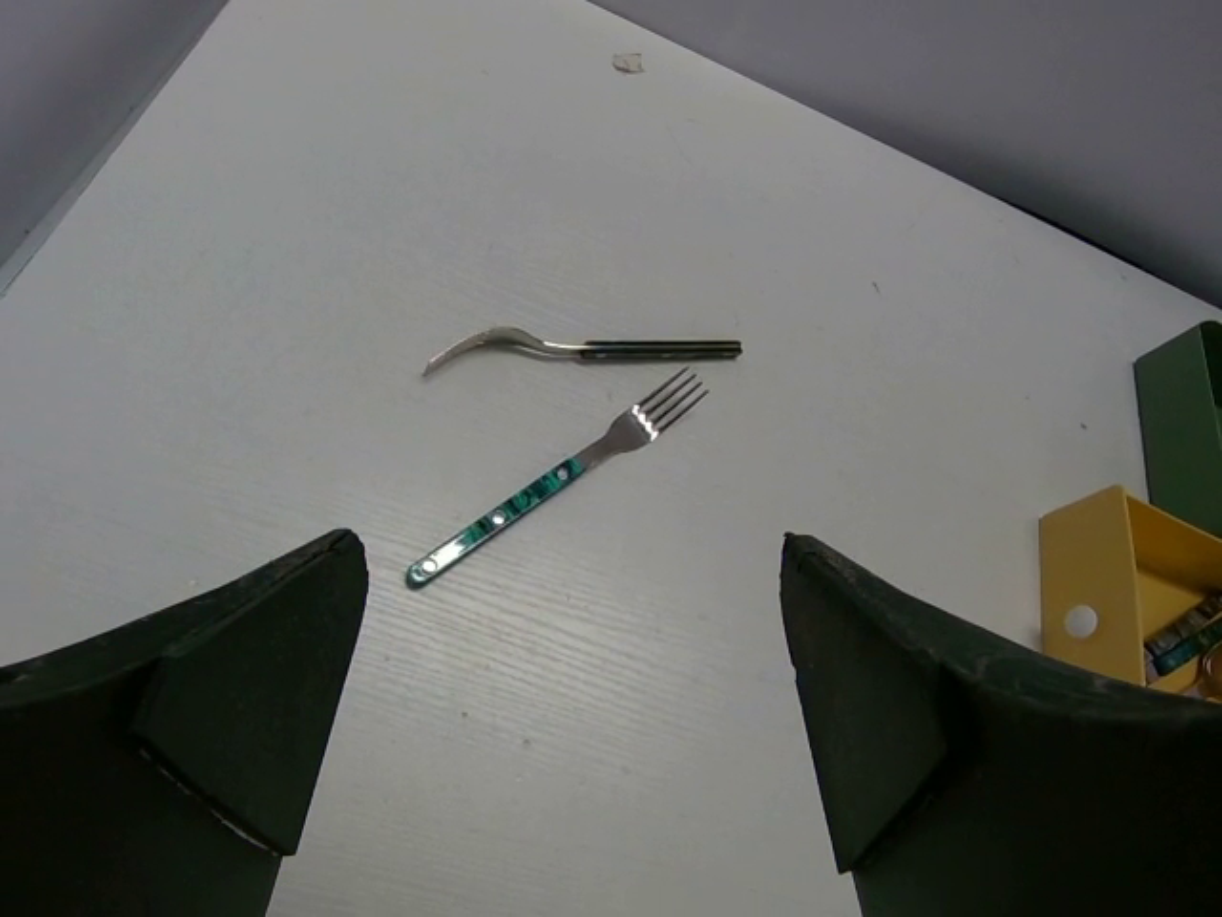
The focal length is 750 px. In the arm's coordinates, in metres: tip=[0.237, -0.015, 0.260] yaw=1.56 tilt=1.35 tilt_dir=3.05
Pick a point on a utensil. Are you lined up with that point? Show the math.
Utensil: at (680, 392)
Spot straight below the gripper: (414, 711)
Error right in the image ~ 0.147 m
Error up in the image ~ 0.207 m
Image right, in the arm's axes = (cos(yaw), sin(yaw)) = (cos(1.56), sin(1.56)) = (0.011, 1.000)
Image up, in the arm's axes = (-sin(yaw), cos(yaw)) = (-1.000, 0.011)
Move = error right * image right + error up * image up = 0.147 * (0.011, 1.000) + 0.207 * (-1.000, 0.011) = (-0.205, 0.149) m
Target = tip + move = (0.237, -0.015) + (-0.205, 0.149) = (0.032, 0.134) m
Length of the move = sqrt((-0.205)**2 + 0.149**2) = 0.253 m
Lined up (within 0.02 m)? 0.253 >= 0.02, so no
